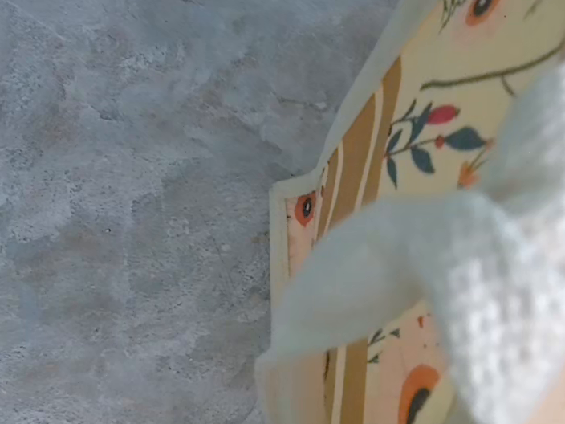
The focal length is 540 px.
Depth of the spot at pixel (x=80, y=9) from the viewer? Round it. ~16 in
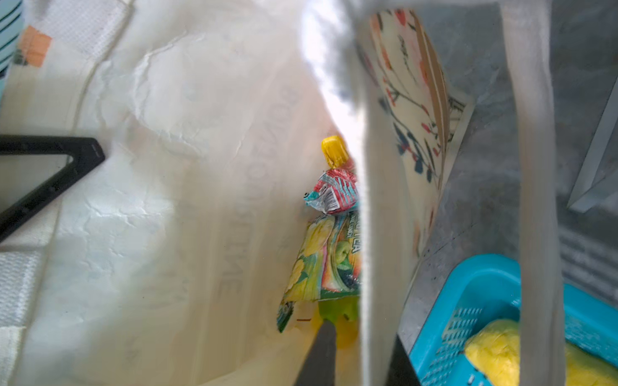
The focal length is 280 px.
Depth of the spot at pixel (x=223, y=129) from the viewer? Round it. ~10 in
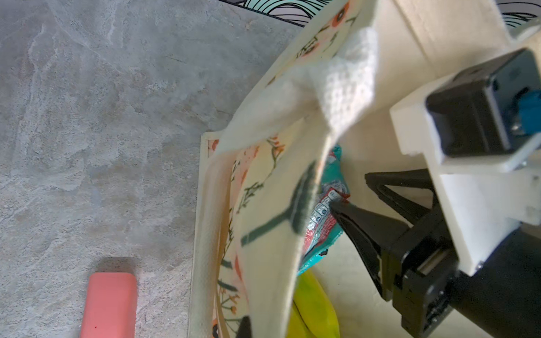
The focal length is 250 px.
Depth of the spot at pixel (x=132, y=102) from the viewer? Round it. ~13 in
